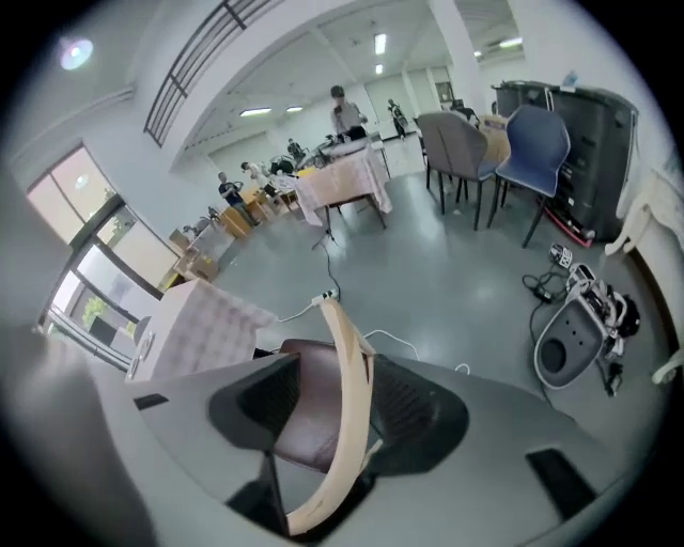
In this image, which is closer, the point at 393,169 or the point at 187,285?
the point at 187,285

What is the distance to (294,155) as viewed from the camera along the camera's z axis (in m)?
4.179

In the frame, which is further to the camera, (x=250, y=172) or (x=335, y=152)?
(x=250, y=172)

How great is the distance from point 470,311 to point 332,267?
1022mm

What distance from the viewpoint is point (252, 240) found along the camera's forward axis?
9.297ft

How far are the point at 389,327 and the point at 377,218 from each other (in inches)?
43.02

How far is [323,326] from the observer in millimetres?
1038

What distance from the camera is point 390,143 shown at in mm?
3796

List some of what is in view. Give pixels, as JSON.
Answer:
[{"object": "backrest", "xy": [347, 374]}]

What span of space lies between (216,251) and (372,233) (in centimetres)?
345.6

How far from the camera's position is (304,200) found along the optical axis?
1271 mm

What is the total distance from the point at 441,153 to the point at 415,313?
38.26 inches

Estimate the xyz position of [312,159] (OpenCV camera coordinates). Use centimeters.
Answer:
(-21.6, -99.4, 117.9)

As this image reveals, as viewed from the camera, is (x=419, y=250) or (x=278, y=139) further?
(x=278, y=139)

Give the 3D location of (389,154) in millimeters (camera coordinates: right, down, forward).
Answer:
(1188, -2850, 3117)

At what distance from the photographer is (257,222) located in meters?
3.774

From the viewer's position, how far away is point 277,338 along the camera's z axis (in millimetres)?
1133

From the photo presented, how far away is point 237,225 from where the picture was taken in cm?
336.1
